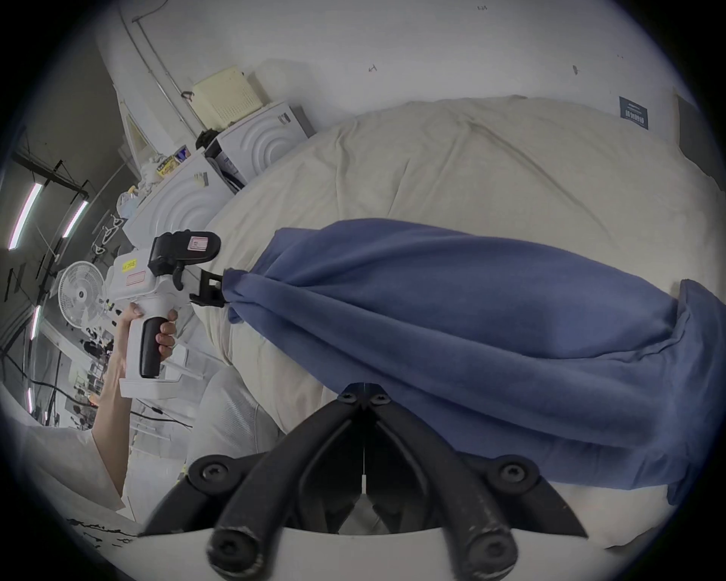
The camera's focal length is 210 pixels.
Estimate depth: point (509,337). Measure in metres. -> 0.118 metres.
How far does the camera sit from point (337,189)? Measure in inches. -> 13.2 inches.
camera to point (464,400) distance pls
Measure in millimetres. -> 111 millimetres.
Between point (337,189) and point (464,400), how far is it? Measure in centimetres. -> 34.2 centimetres.
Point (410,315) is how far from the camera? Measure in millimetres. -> 160 millimetres.
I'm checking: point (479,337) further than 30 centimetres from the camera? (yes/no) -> No.
